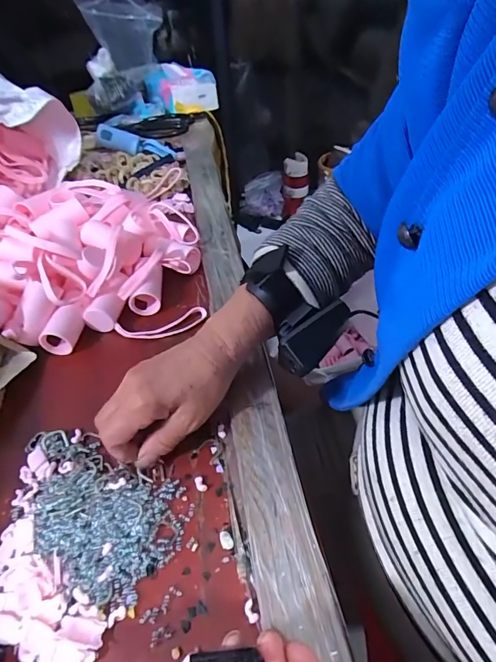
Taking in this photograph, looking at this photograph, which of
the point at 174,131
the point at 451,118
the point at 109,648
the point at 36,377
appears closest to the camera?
the point at 451,118

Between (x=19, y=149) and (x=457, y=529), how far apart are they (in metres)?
0.677

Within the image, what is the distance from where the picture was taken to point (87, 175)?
642 mm

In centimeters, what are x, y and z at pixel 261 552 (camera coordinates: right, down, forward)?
(0.8, 13.6, 25.5)

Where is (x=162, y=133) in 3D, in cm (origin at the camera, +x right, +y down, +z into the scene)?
(-13.4, -30.9, 64.7)

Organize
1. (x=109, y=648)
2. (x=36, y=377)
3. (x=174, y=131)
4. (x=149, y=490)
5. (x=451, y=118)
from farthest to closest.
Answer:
(x=174, y=131)
(x=36, y=377)
(x=149, y=490)
(x=109, y=648)
(x=451, y=118)

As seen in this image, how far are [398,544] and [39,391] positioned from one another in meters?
0.318

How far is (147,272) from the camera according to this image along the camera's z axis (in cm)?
42.5

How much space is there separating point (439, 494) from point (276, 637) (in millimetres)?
112

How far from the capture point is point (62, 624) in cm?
24.2

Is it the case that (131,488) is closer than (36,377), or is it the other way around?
(131,488)

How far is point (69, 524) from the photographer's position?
0.280 m

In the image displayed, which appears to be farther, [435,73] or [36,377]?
[36,377]

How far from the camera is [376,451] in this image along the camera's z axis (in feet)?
0.884

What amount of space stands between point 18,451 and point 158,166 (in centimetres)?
43.6

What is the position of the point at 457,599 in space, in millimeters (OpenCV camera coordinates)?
(106, 136, 209)

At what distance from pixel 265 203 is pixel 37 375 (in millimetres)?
1059

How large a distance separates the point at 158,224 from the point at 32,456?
296 mm

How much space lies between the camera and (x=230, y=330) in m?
0.311

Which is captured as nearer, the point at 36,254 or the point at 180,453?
the point at 180,453

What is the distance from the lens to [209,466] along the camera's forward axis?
12.39 inches

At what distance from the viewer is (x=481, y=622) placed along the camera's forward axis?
0.650 ft

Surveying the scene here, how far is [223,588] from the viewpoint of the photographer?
0.844 feet
